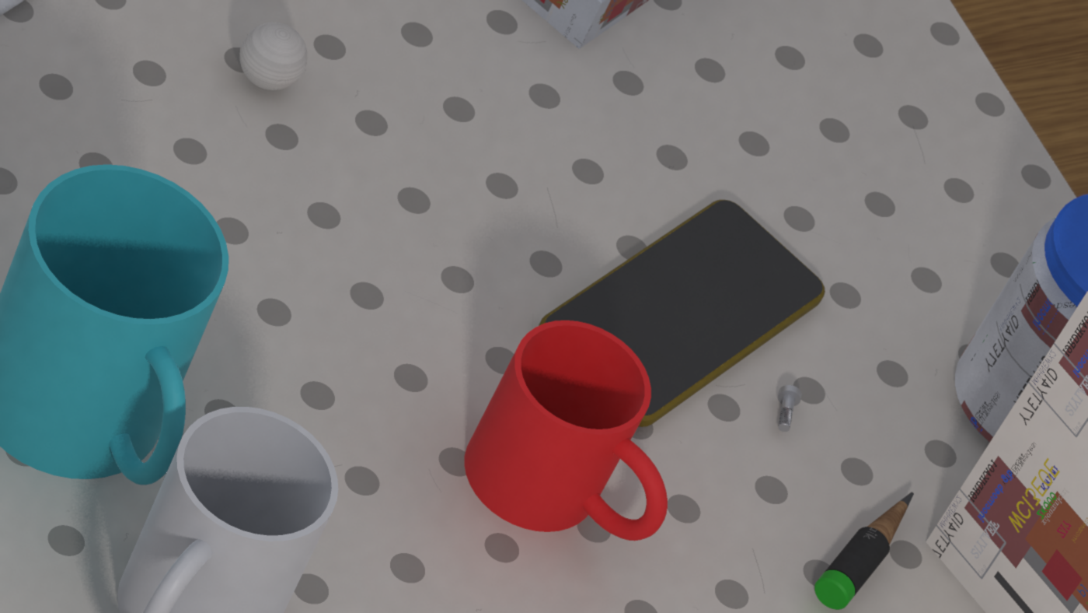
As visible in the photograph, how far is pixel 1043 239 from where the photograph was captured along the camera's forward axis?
86.61 inches

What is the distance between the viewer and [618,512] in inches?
84.42

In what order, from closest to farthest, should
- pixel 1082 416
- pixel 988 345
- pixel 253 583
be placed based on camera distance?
pixel 253 583 < pixel 1082 416 < pixel 988 345

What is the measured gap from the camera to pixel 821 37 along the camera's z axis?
7.883 ft

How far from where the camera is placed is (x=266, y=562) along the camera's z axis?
1.945 metres

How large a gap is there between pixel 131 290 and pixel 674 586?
0.950 ft

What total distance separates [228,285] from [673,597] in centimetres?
25.8

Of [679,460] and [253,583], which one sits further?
[679,460]

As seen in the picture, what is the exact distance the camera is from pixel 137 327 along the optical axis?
1.972m

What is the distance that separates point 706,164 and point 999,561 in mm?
281

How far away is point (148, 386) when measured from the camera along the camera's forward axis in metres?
2.011

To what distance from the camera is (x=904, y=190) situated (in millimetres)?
2349

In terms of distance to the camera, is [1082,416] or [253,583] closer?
[253,583]

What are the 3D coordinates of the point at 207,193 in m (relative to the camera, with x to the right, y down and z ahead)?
(-0.162, -0.055, 2.188)

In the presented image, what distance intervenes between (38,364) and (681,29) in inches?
19.78

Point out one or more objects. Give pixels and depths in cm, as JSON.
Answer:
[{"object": "marker", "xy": [859, 558], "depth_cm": 215.0}]

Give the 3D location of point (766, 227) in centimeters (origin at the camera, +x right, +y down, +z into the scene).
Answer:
(11.3, -4.0, 229.8)

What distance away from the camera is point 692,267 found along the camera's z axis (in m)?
2.251
